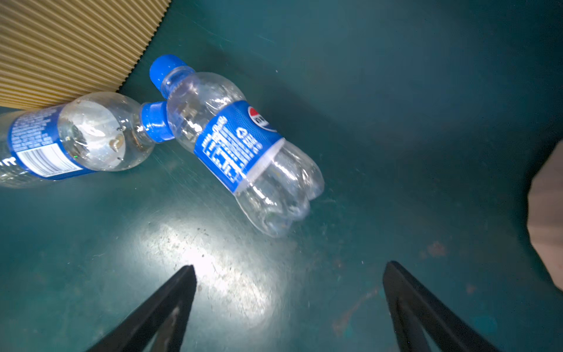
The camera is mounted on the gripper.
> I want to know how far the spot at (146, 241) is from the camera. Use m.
The range from the camera to the spot at (146, 241) is 0.198 m.
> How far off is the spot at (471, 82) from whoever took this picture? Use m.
The spot at (471, 82) lies at roughly 0.174 m from the camera.
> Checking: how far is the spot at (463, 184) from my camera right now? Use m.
Measured from the camera, the spot at (463, 184) is 0.173 m away.
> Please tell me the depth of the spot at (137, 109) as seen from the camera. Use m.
The spot at (137, 109) sits 0.163 m from the camera.
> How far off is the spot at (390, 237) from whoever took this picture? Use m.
The camera is separated from the spot at (390, 237) by 0.177 m.
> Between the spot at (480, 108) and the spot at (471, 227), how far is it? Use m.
The real-world distance between the spot at (471, 227) and the spot at (480, 108) is approximately 0.097 m.
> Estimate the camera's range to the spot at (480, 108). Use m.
Looking through the camera, the spot at (480, 108) is about 0.173 m away.
